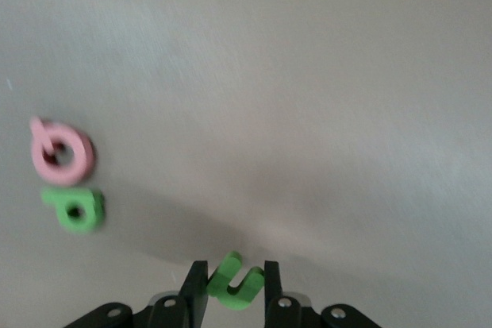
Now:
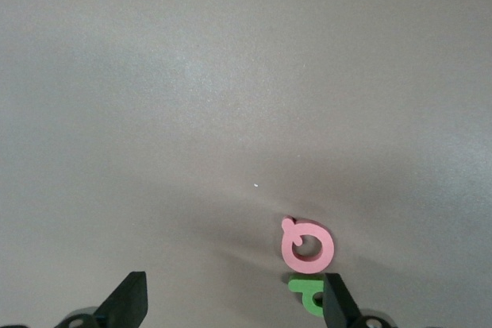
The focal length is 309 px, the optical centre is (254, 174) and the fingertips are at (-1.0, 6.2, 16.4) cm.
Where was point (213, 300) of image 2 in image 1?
out of view
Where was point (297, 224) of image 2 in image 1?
[47, 126]
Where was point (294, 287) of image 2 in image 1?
[47, 199]
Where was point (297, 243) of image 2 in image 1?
[48, 149]
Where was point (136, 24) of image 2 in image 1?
out of view
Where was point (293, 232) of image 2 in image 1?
[42, 135]
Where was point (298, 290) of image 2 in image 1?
[52, 201]
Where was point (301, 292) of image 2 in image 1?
[54, 204]
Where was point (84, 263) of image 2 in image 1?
out of view
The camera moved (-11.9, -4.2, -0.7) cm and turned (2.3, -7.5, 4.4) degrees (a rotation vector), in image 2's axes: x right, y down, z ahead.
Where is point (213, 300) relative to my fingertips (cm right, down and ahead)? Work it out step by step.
Same point in image 1: out of view, so can't triangulate
Depth ≈ 21.4 cm
Right of the camera = (x - centre x) × depth / focal length = (213 - 254) × 21.4 / 309 = -2.8 cm
Down from the camera = (y - centre y) × depth / focal length = (300 - 174) × 21.4 / 309 = 8.7 cm
Offset = (right, down, depth) - fingertips = (-2.8, 8.7, 21.4) - (-1.0, 6.2, 16.4) = (-1.8, 2.5, 5.0) cm
Would the fingertips close on that exact spot? no
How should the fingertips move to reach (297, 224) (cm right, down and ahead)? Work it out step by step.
Same point in image 1: (47, 126)
Lens distortion: small
Without the rotation = (47, 126) rotated by (-2.3, 7.5, -4.4) degrees = (100, 155)
Parallax in x = 100 - 297 = -197 px
Pixels from centre = 100 - 254 = -154 px
Depth = (focal length × move right - pixels from centre × move ahead) / parallax = (309 × (-11.9) - (-154) × (-0.7)) / (-197) = (-3677.1 - 107.8) / (-197) = -3784.9 / (-197) = 19.2 cm
Right of the camera = (x - centre x) × depth / focal length = (297 - 254) × 19.2 / 309 = 2.7 cm
Down from the camera = (y - centre y) × depth / focal length = (224 - 174) × 19.2 / 309 = 3.1 cm
Offset = (right, down, depth) - fingertips = (2.7, 3.1, 19.2) - (-1.0, 6.2, 16.4) = (3.7, -3.1, 2.8) cm
Would the fingertips close on that exact spot? no
